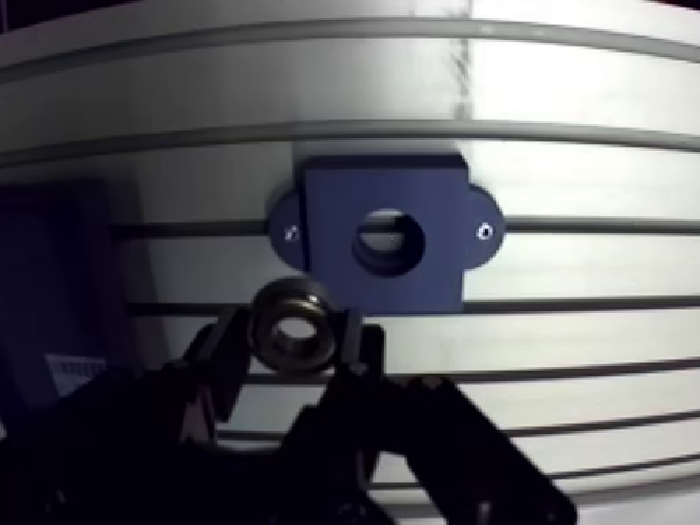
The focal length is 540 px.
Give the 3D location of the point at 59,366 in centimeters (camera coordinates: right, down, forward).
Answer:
(-19.9, 6.9, 32.1)

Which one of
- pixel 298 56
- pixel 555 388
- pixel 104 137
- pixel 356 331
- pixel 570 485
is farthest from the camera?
pixel 570 485

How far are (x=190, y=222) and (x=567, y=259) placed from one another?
0.678ft

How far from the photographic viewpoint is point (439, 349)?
30.7cm

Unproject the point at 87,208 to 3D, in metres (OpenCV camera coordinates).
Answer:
(-0.144, -0.030, 0.268)

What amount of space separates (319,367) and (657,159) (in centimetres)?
20.7

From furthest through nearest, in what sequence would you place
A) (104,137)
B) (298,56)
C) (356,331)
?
(104,137), (298,56), (356,331)

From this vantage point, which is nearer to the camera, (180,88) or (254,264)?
(180,88)

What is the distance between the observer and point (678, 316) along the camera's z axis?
0.949ft

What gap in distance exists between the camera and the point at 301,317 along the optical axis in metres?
0.174

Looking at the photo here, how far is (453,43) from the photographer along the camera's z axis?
0.232 meters

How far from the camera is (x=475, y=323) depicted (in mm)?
298

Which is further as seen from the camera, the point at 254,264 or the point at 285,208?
the point at 254,264

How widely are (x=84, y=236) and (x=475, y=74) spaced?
0.227 meters

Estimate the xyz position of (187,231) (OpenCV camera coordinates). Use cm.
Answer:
(-9.0, -1.8, 28.8)

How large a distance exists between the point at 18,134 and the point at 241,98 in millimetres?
139

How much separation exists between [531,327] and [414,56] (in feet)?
0.544

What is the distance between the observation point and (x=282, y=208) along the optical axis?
26.4cm

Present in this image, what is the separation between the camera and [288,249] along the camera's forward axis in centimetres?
27.2

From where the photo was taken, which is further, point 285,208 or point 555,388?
point 555,388

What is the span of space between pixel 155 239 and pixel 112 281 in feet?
0.123

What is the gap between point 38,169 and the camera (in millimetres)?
270

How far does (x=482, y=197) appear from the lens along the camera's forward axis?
0.842 feet
